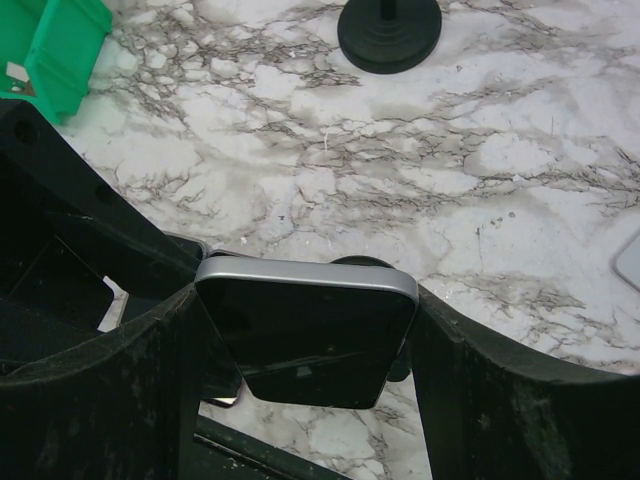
Operator: In which horizontal direction in the image should the gripper be moved to line up with the dark stand located at (385, 35)?
[A] left
[B] right
Robot: B
Operator: Compared with the phone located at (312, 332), is the dark stand located at (385, 35) closer to the camera or farther from it?
[A] farther
[B] closer
Robot: A
Operator: Which vertical direction in the frame gets the phone over to the dark stand located at (385, 35)?
[A] down
[B] up
Robot: B
